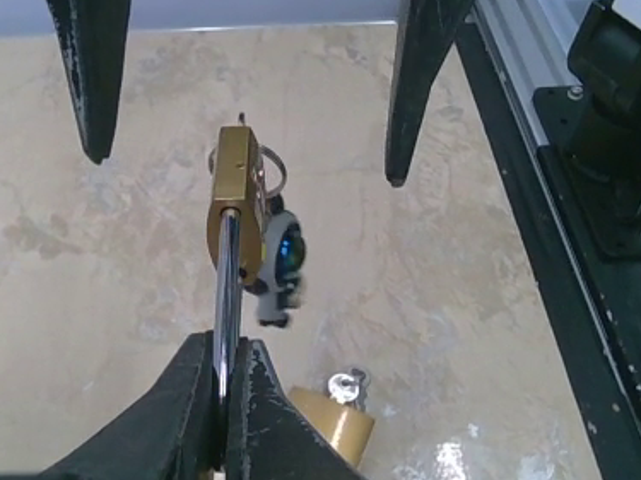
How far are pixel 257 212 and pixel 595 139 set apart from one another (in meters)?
0.457

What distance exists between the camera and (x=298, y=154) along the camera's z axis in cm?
58.8

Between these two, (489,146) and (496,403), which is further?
(489,146)

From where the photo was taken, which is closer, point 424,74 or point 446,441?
point 424,74

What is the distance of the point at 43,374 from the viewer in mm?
443

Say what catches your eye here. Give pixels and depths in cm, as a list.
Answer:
- brass padlock [233, 193]: 14.9 cm

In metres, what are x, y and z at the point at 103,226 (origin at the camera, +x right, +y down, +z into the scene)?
(-0.177, -0.011, 0.530)

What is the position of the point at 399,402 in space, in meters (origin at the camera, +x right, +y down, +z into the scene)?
(0.051, 0.106, 0.442)

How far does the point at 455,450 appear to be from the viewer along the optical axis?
0.422m

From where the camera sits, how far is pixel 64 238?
520mm

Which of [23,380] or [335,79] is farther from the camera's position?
[335,79]

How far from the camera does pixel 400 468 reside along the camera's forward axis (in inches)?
16.27

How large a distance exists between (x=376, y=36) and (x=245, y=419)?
2.168 feet

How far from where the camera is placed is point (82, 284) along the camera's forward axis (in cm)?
49.2

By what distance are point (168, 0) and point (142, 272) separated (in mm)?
383

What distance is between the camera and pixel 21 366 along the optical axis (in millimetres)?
446

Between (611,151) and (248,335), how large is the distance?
316 millimetres

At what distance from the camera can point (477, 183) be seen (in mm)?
573
